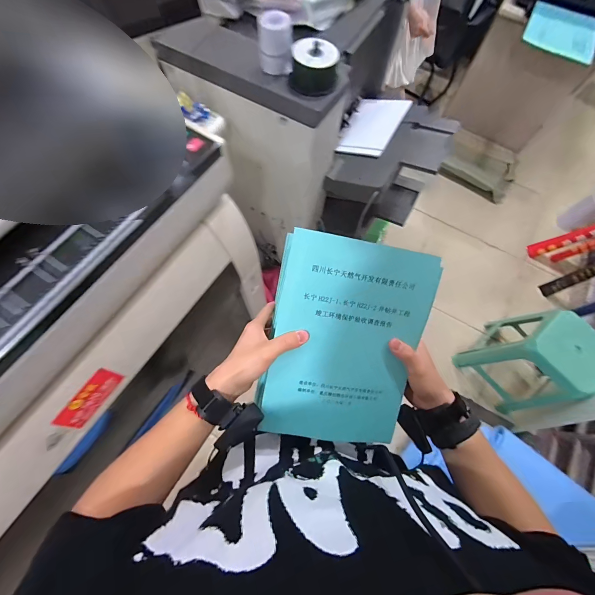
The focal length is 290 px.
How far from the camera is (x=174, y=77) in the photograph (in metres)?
0.88

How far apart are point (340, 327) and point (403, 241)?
4.975ft

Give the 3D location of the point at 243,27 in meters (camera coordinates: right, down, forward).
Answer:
(-0.191, -0.956, 1.016)

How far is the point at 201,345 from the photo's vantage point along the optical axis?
1176 millimetres

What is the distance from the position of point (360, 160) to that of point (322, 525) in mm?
1157

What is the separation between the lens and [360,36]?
0.98 meters

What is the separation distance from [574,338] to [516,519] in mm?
1164

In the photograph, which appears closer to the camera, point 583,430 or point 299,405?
point 299,405

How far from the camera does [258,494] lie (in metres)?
0.27

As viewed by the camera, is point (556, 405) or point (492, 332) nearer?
point (556, 405)

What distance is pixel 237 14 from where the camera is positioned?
0.95 meters

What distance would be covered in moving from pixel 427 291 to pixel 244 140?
0.91 m

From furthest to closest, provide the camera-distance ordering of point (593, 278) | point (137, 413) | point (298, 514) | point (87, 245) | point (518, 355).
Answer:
1. point (593, 278)
2. point (518, 355)
3. point (137, 413)
4. point (87, 245)
5. point (298, 514)

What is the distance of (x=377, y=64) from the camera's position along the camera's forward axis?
1.21 m

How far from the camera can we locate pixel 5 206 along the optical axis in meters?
0.54

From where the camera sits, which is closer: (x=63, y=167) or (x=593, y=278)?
(x=63, y=167)

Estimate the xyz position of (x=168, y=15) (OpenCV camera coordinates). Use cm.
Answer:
(-84.4, -184.0, 187.6)

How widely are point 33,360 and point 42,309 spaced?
0.399 feet

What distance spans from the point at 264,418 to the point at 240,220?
61.1 cm

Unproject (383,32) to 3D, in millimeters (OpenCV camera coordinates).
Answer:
(334, -1029, 1116)

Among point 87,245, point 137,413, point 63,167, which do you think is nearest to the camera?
point 87,245

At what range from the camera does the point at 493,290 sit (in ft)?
6.31

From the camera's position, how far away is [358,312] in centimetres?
40.3
